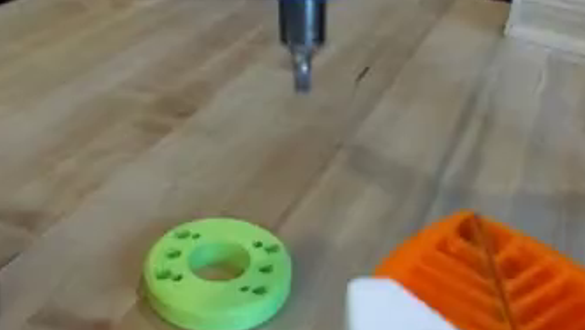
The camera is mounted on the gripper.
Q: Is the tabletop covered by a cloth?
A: No, the wooden surface is bare.
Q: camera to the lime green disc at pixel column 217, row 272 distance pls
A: 400 millimetres
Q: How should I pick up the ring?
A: Grip it gently by its outer rim, or by the edge of its central hole, and lift straight up.
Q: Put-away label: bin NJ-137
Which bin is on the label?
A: The label says bin NJ-137.
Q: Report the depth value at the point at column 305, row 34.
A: 167 millimetres
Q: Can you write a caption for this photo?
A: A metal tool tip hovers above a wooden table with brightly coloured plastic parts.
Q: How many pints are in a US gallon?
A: Eight pints
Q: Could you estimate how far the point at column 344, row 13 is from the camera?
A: 825 millimetres
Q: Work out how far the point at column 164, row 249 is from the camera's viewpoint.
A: 394 millimetres
